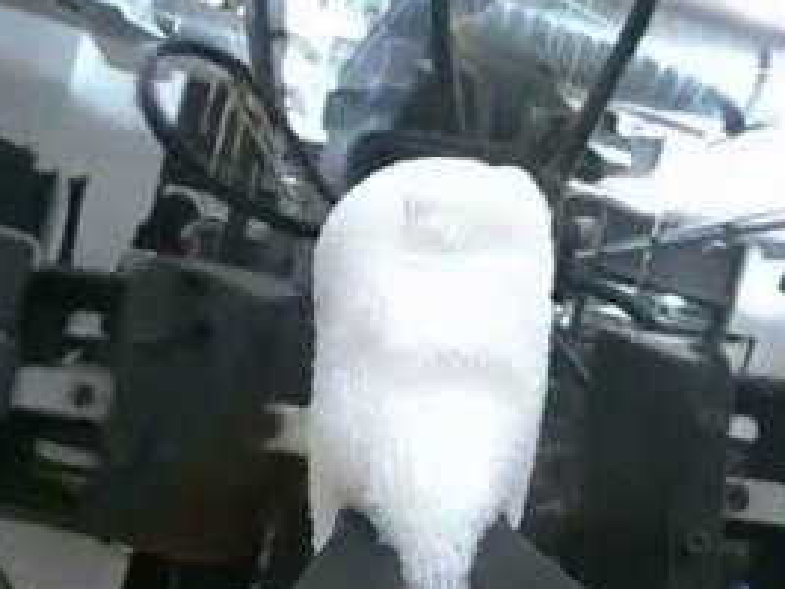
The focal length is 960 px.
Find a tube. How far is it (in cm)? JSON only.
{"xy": [425, 380], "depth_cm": 10.5}
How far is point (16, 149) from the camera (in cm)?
452.8
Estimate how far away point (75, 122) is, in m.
4.550
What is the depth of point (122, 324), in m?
0.190
